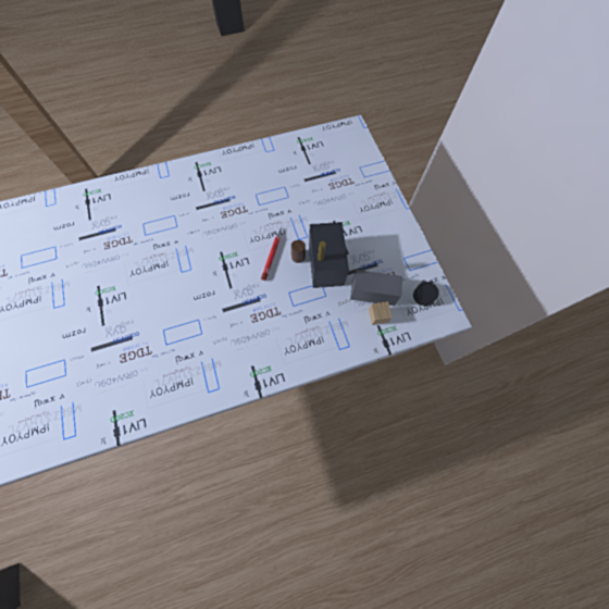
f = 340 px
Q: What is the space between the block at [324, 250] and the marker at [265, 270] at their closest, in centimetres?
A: approximately 5.9 centimetres
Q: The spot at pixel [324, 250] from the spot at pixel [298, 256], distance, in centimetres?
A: approximately 9.4 centimetres
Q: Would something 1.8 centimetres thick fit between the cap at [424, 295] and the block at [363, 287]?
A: yes
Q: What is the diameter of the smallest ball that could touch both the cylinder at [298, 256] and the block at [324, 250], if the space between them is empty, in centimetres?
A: approximately 0.9 centimetres
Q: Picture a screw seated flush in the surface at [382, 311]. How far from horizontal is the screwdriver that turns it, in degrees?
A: approximately 90 degrees
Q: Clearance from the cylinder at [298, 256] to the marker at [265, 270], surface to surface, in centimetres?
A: approximately 3.2 centimetres
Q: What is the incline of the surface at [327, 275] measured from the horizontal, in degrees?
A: approximately 89 degrees
